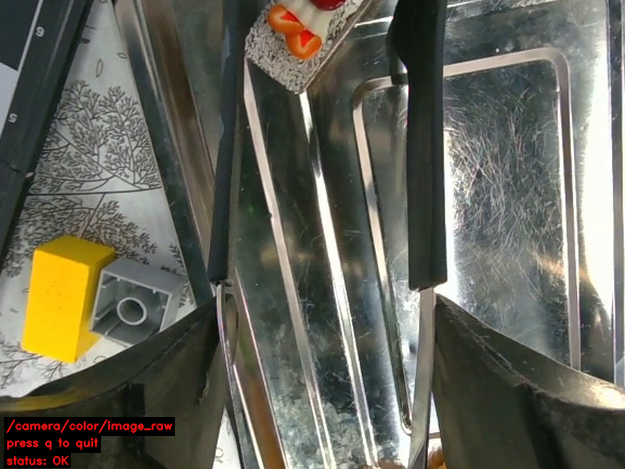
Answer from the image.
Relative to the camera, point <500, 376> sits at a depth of 0.081 m.
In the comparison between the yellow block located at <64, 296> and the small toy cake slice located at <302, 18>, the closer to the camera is the small toy cake slice.
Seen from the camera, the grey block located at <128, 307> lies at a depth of 0.210 m.
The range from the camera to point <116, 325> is 0.211 m.
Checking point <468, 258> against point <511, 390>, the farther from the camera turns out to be point <468, 258>.
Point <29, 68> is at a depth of 0.185 m.
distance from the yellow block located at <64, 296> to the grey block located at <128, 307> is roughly 0.026 m
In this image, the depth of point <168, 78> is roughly 0.199 m.
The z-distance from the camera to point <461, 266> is 0.211 m.
